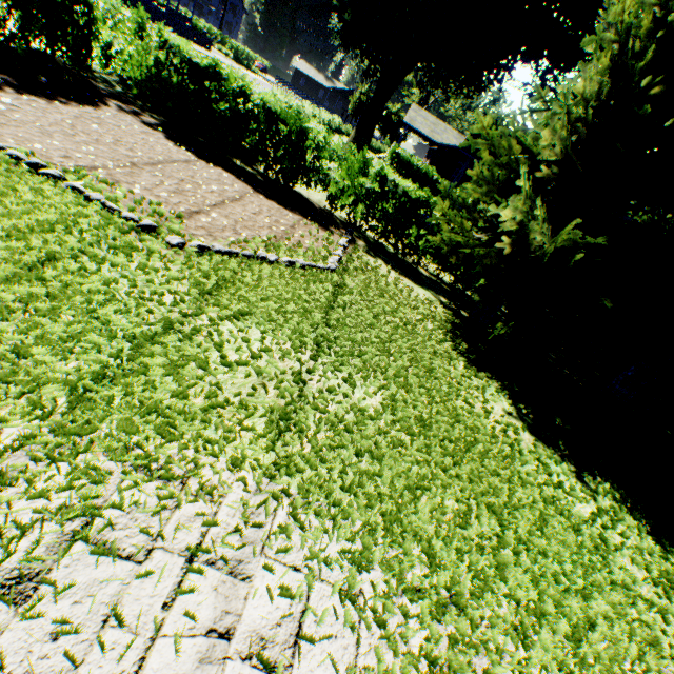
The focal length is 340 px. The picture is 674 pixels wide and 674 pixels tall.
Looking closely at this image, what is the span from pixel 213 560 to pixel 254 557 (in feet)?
0.84

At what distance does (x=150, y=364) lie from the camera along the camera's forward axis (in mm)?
2863

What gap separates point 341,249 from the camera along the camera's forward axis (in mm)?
7531

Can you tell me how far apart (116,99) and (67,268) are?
772cm

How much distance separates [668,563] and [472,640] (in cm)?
392

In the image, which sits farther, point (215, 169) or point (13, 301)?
point (215, 169)

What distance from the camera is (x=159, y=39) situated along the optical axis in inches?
313

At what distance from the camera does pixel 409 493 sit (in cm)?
317

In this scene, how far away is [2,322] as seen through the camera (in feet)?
8.45

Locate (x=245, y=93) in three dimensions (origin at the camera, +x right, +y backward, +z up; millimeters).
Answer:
(-2192, -8109, 5867)

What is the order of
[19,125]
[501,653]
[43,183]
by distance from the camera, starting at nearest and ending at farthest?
1. [501,653]
2. [43,183]
3. [19,125]

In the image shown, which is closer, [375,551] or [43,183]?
[375,551]

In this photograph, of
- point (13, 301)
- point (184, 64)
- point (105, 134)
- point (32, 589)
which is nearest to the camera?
point (32, 589)

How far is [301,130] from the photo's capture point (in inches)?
332

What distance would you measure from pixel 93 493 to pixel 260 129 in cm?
992

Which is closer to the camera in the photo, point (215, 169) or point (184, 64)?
point (215, 169)

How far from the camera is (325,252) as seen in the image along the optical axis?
23.4 ft

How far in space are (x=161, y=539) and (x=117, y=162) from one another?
607 cm

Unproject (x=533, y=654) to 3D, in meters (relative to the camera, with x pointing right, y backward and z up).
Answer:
(1.48, -2.54, -2.40)

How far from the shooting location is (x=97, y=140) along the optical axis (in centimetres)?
591

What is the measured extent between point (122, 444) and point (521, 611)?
341cm

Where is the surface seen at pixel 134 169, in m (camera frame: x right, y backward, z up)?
(-3.46, -5.76, 2.87)

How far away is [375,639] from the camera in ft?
7.10
